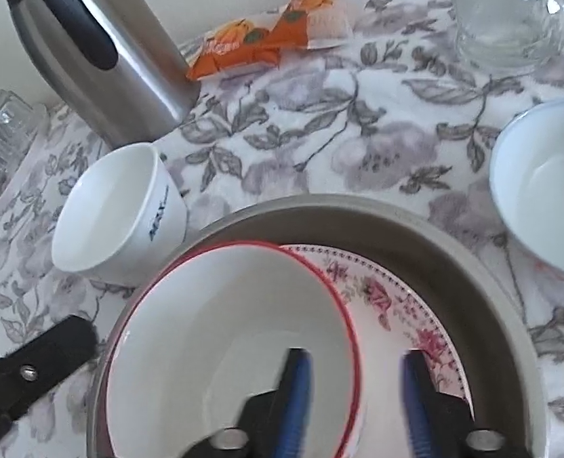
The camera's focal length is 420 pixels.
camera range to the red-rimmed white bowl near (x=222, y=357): 187 mm
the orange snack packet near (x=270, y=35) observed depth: 382 mm
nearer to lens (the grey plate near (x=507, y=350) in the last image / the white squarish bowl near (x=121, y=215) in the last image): The grey plate
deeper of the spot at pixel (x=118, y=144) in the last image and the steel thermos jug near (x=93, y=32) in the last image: The spot at pixel (x=118, y=144) in the last image
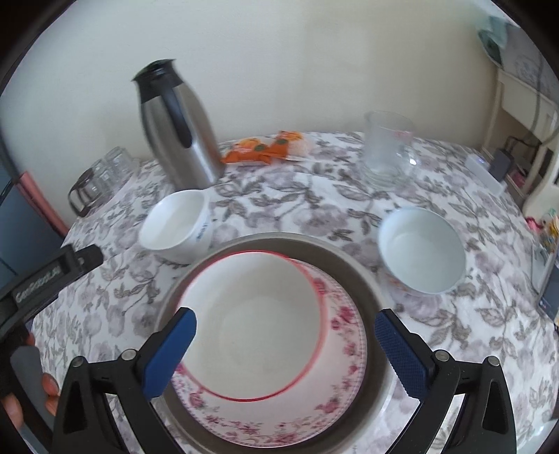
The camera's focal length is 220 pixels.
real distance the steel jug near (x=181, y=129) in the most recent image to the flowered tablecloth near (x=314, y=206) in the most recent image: 236 mm
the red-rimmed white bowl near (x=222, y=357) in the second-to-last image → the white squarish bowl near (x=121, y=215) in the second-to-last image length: 231 mm
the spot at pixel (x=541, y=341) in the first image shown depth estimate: 182 mm
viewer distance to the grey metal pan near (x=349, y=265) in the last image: 194 mm
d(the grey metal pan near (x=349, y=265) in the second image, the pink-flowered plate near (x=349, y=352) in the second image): 80 mm
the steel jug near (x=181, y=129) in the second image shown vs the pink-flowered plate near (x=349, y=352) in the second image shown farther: The steel jug
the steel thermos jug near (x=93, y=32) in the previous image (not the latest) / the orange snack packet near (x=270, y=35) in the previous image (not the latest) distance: 174 mm
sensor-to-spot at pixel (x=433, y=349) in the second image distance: 178 mm
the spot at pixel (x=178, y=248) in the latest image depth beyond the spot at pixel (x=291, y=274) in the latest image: 82 mm
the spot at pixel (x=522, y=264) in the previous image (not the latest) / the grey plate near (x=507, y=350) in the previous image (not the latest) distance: 89 mm
